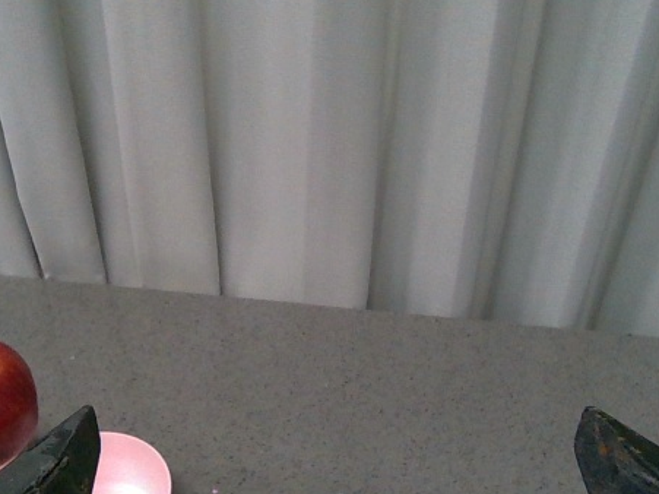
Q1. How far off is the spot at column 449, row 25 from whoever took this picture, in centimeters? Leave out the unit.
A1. 55.5

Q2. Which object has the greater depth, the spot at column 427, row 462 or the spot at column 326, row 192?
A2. spot at column 326, row 192

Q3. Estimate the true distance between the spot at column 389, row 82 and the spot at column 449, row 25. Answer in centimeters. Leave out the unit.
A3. 7.7

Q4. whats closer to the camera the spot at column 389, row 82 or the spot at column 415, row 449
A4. spot at column 415, row 449

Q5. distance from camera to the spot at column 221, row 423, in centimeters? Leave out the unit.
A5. 49.8

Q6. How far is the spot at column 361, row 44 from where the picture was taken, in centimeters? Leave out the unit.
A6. 55.9

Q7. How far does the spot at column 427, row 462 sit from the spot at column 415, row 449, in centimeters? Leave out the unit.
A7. 1.6

